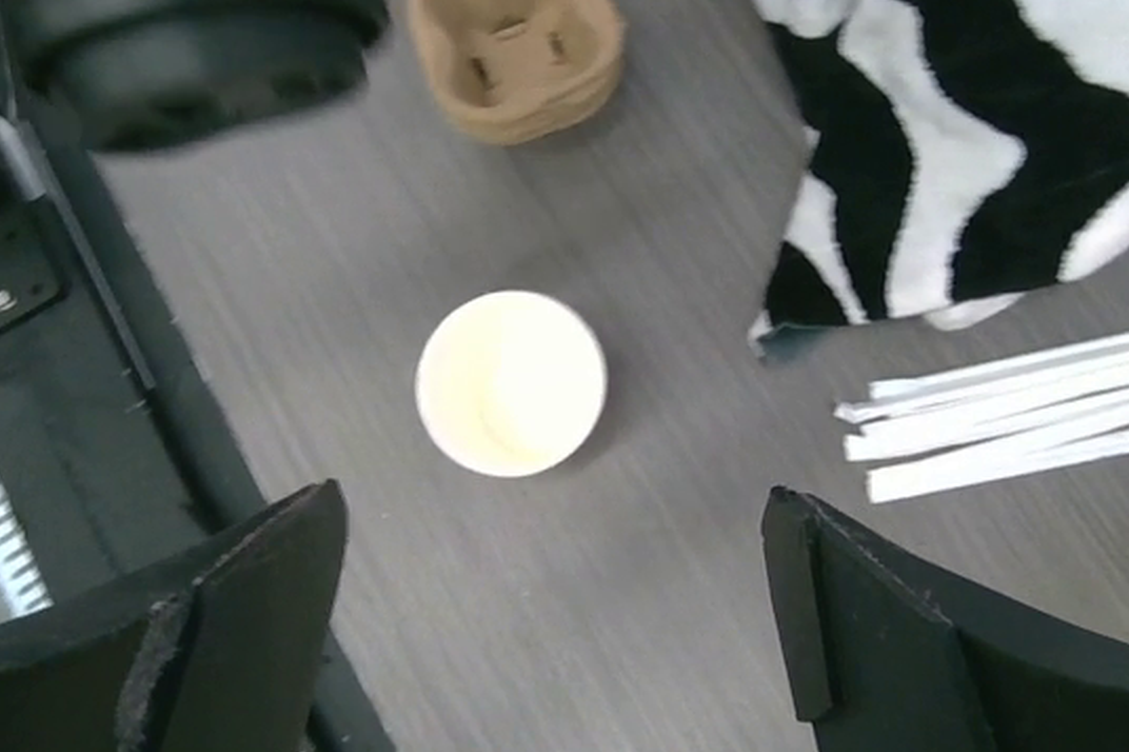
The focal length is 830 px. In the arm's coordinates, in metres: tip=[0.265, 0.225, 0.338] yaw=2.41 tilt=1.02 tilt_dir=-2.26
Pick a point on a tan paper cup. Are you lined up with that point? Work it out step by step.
Tan paper cup: at (510, 380)
Spot straight below the gripper: (606, 525)
Offset right in the picture ≈ -0.054 m
Offset up in the picture ≈ 0.083 m
Picture right, in the arm's axes = (cos(yaw), sin(yaw)) = (cos(2.41), sin(2.41)) = (-0.744, 0.668)
Picture up, in the arm's axes = (-sin(yaw), cos(yaw)) = (-0.668, -0.744)
Move = offset right * picture right + offset up * picture up = -0.054 * (-0.744, 0.668) + 0.083 * (-0.668, -0.744) = (-0.015, -0.098) m
New position = tip + move = (0.265, 0.225) + (-0.015, -0.098) = (0.250, 0.127) m
Length of the move = sqrt((-0.015)^2 + (-0.098)^2) = 0.099 m
Lined up (within 0.02 m)? 0.099 >= 0.02, so no
